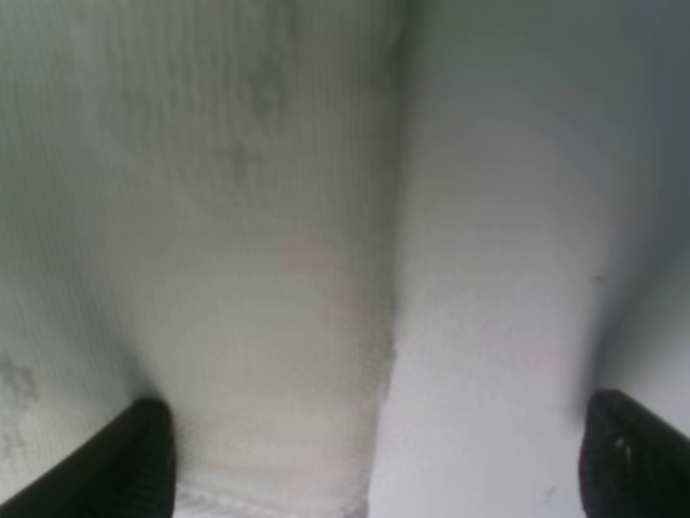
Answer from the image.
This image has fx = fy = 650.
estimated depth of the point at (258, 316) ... 113 millimeters
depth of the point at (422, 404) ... 122 millimeters
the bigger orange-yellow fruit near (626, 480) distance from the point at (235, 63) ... no bigger orange-yellow fruit in this image
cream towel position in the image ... (238, 271)
